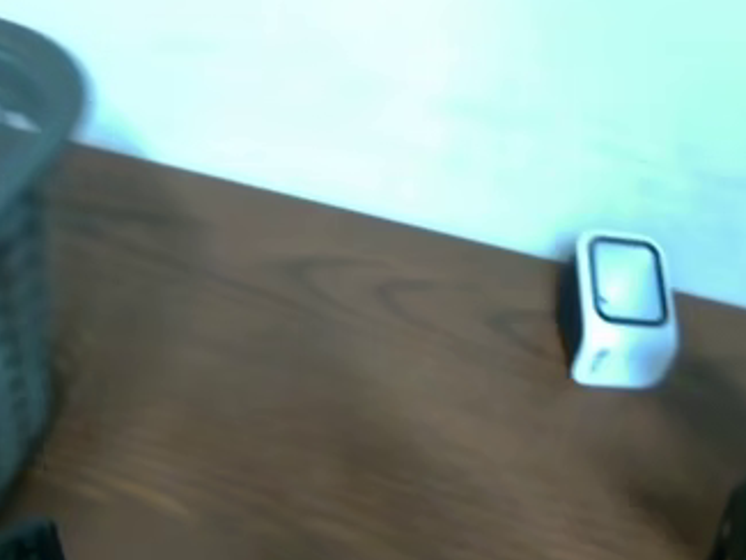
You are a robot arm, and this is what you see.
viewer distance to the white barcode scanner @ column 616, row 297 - 26 inches
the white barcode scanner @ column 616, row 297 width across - 4 inches
